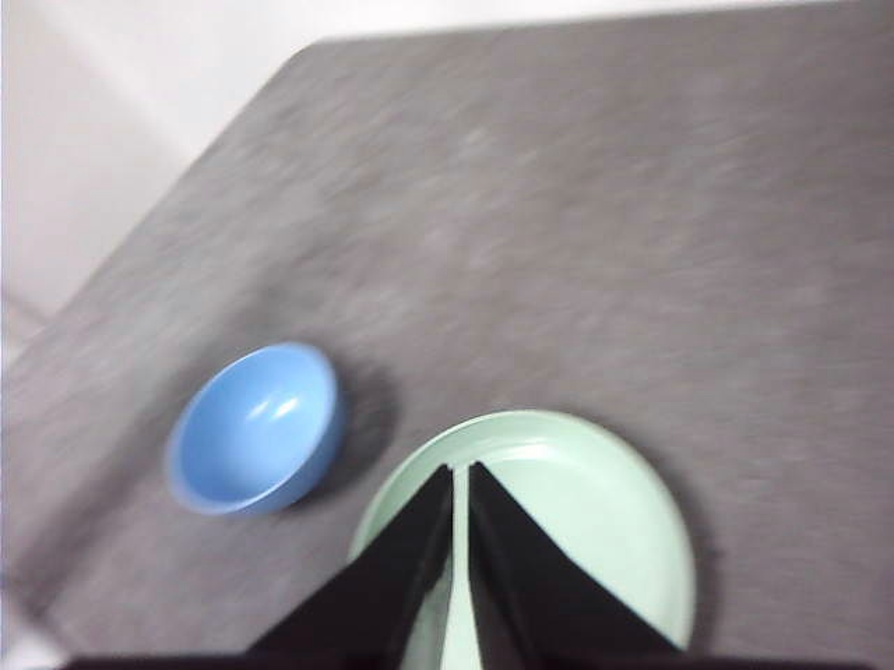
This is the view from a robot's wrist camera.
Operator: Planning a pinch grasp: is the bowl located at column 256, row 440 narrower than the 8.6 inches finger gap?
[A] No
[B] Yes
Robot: [B]
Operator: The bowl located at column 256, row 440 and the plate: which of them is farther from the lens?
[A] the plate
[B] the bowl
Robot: [B]
